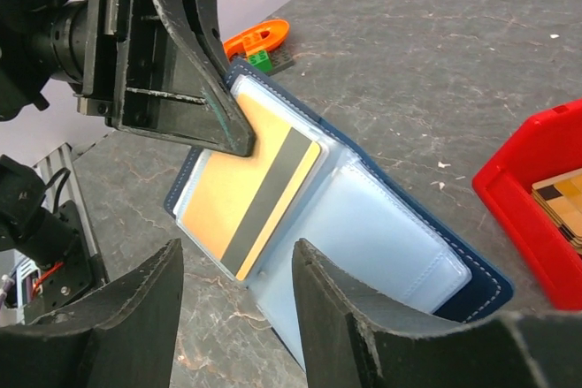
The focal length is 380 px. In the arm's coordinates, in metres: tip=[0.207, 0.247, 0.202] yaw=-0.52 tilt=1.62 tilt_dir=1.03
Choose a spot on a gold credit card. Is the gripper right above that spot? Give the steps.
Gold credit card: pixel (244, 192)
Spot straight below the gripper: (284, 308)
Offset right in the image ≈ -0.005 m
Offset up in the image ≈ 0.047 m
Image right, in the arm's axes = (cos(yaw), sin(yaw)) = (cos(-0.52), sin(-0.52)) = (0.868, -0.497)
Image up, in the arm's axes = (-sin(yaw), cos(yaw)) = (0.497, 0.868)
Move = offset right × image right + offset up × image up = -0.005 × (0.868, -0.497) + 0.047 × (0.497, 0.868) = (0.019, 0.043) m
New position = tip + move = (0.207, 0.247) + (0.019, 0.043) = (0.226, 0.290) m
Distance to move = √(0.019² + 0.043²) = 0.047 m
Lined up (within 0.02 m)? 0.047 ≥ 0.02, so no
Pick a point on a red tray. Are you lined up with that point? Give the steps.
Red tray: pixel (564, 140)
Spot straight below the gripper: (284, 308)
Offset right in the image ≈ 0.193 m
Offset up in the image ≈ 0.126 m
Image right, in the arm's axes = (cos(yaw), sin(yaw)) = (cos(-0.52), sin(-0.52)) = (0.868, -0.497)
Image up, in the arm's axes = (-sin(yaw), cos(yaw)) = (0.497, 0.868)
Move = offset right × image right + offset up × image up = 0.193 × (0.868, -0.497) + 0.126 × (0.497, 0.868) = (0.230, 0.013) m
New position = tip + move = (0.207, 0.247) + (0.230, 0.013) = (0.437, 0.260) m
Distance to move = √(0.230² + 0.013²) = 0.230 m
Lined up (within 0.02 m)? 0.230 ≥ 0.02, so no
